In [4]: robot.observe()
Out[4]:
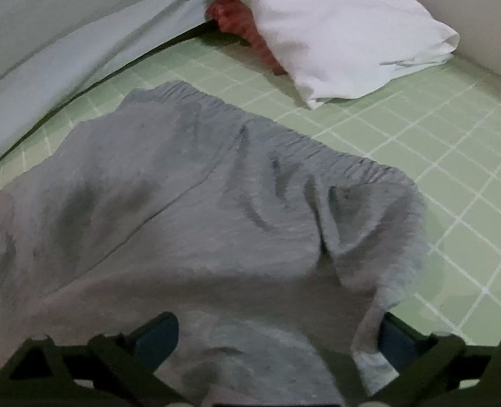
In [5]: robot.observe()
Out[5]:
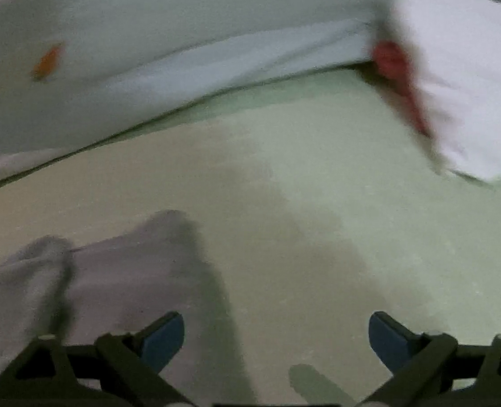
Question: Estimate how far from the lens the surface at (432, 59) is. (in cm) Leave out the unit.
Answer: 30.6

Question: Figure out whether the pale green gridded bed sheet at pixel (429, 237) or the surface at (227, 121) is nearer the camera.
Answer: pale green gridded bed sheet at pixel (429, 237)

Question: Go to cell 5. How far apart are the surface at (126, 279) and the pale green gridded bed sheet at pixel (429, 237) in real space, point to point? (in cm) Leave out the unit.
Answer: 24.6

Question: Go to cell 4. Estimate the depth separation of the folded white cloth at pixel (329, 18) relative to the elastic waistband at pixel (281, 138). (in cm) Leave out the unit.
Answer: 4.2

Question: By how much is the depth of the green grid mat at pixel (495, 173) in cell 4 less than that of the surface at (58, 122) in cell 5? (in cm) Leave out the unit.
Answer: 17.4

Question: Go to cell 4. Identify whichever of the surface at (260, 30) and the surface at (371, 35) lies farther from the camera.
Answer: surface at (260, 30)

